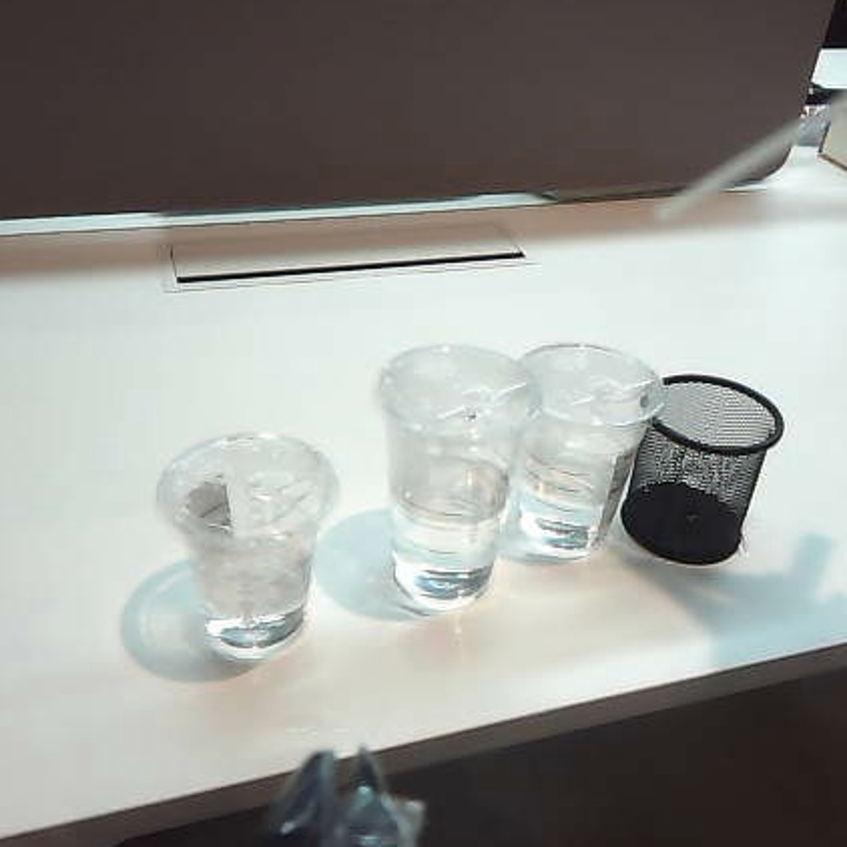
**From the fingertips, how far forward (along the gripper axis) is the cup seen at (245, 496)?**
14.3 inches or so.

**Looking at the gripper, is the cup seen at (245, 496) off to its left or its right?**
left

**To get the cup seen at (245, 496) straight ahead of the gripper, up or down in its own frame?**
It's down.

